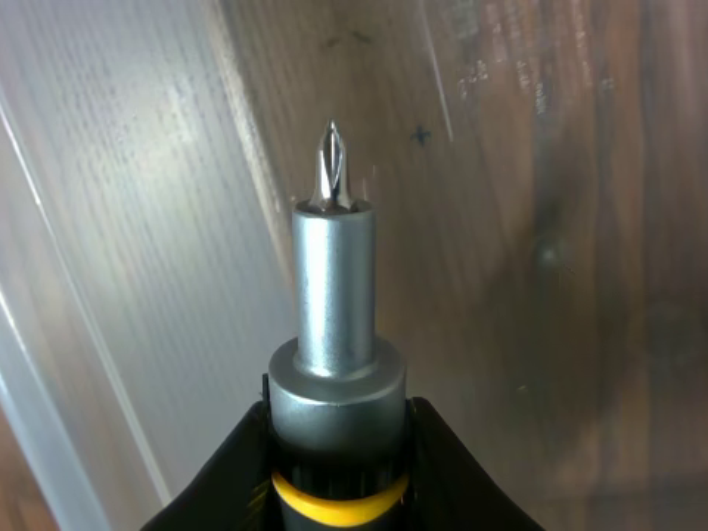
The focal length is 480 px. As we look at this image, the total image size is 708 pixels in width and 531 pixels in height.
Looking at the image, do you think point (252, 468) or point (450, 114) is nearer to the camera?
point (252, 468)

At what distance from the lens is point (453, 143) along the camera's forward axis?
145 millimetres

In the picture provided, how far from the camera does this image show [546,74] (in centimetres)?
13.7

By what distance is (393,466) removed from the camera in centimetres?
7.7

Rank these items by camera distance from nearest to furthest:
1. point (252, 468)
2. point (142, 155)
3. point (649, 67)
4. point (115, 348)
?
1. point (252, 468)
2. point (649, 67)
3. point (142, 155)
4. point (115, 348)

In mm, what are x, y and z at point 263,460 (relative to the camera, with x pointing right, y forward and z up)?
(-14, 74, -31)

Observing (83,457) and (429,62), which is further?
(83,457)

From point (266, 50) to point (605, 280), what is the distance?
0.126 m

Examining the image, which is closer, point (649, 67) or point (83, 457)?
point (649, 67)

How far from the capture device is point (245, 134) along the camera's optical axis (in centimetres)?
15.2

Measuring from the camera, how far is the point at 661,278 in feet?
0.485

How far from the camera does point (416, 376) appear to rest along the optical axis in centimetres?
16.6

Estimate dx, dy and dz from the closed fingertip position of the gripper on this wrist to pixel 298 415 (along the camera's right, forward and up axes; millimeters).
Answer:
(-4, -22, 12)

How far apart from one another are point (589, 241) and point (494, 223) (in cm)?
2.9

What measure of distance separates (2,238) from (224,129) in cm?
9.9

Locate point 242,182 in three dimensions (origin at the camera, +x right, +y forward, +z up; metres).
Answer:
(-0.037, 0.156, 0.027)

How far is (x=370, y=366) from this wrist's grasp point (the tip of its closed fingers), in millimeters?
26

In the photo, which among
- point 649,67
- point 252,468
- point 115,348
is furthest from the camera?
point 115,348

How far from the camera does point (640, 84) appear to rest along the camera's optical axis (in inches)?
5.31

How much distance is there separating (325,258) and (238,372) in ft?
0.386

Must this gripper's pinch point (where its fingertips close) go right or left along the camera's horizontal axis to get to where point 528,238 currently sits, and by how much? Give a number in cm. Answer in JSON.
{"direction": "right", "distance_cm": 5.8}

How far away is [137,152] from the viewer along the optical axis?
0.517ft

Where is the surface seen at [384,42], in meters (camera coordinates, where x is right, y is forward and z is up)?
(0.009, 0.140, 0.065)

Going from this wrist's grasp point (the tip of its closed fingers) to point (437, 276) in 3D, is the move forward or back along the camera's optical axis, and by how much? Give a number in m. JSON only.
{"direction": "forward", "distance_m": 0.061}

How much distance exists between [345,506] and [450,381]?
9.8 centimetres

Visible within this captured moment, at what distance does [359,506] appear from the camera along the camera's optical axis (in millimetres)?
73
